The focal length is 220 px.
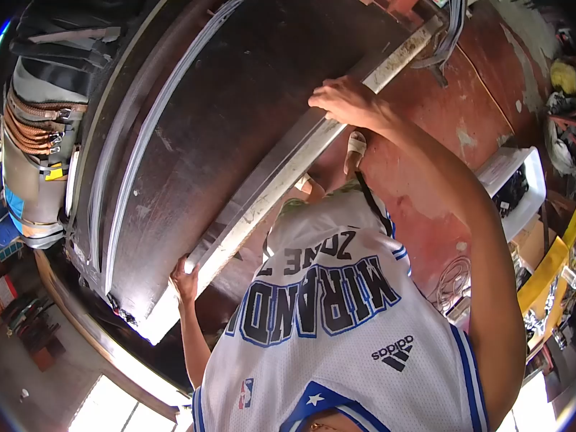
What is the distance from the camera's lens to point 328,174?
132.7 centimetres

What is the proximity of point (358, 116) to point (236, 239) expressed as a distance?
42.8cm

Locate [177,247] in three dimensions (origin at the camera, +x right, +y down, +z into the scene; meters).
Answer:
(-0.335, 0.095, 0.609)

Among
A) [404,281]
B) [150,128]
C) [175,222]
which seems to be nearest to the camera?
[404,281]

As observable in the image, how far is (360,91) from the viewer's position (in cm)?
28.4

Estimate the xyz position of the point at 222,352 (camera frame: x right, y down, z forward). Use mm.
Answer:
(-84, 178, 239)

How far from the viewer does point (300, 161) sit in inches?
19.05

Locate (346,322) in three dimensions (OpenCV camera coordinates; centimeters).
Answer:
(7.1, 12.8, 23.9)

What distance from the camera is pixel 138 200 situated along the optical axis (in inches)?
22.60

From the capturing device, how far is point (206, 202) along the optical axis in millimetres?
555

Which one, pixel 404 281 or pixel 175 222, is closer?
pixel 404 281

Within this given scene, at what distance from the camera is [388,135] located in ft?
0.948

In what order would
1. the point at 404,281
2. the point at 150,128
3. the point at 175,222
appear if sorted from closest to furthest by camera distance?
the point at 404,281 → the point at 150,128 → the point at 175,222

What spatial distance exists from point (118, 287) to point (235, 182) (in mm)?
805

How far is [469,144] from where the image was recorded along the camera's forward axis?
1.068 meters

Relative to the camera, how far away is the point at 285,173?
494 millimetres

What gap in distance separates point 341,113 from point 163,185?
1.644 ft

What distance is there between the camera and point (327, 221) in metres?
0.453

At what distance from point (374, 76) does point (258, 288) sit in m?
0.480

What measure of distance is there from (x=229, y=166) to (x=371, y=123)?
34.6 centimetres

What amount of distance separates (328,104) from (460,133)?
137.9 cm
